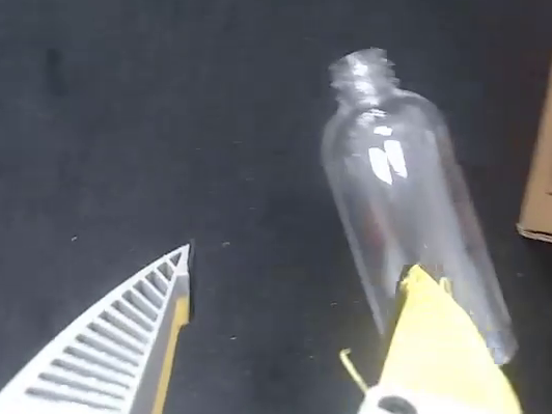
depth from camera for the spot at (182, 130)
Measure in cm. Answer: approximately 18.5 cm
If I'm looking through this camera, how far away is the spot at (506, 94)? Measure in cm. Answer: approximately 18.8 cm
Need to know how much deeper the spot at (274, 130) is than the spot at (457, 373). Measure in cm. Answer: approximately 9.7 cm
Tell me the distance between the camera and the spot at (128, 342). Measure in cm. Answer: approximately 9.3 cm
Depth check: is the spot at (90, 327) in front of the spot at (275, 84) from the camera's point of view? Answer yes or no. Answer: yes
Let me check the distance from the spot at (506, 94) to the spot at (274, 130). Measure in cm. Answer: approximately 9.0 cm
